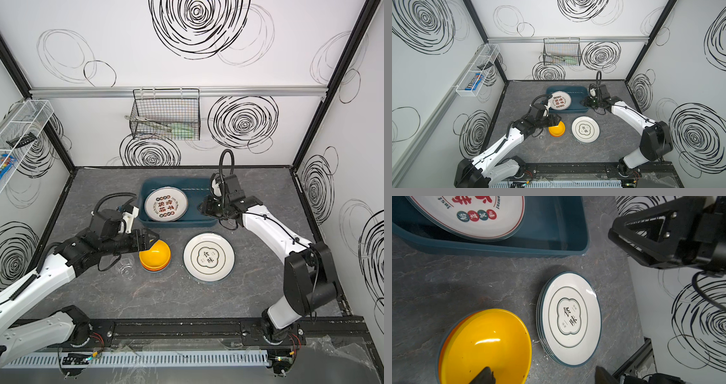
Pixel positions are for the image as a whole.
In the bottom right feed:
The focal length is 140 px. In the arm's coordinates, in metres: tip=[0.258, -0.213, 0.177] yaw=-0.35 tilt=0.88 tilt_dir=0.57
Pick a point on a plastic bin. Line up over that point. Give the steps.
Plastic bin: pixel (553, 216)
Spot straight below the gripper: (485, 347)
Offset right in the image ≈ 0.158 m
Offset up in the image ≈ 0.289 m
Image right, in the arm's axes = (cos(yaw), sin(yaw)) = (cos(-0.35), sin(-0.35)) = (0.939, -0.343)
Image up, in the arm's axes = (-sin(yaw), cos(yaw)) = (0.343, 0.939)
Move = offset right · image right + offset up · image up = 0.158 · (0.939, -0.343) + 0.289 · (0.343, 0.939) = (0.247, 0.217) m
Goal = tip + move = (0.258, -0.213) + (0.247, 0.217) = (0.505, 0.004) m
Length of the move = √(0.247² + 0.217²) = 0.329 m
Lined up before the move (within 0.02 m)? 0.329 ≥ 0.02, so no
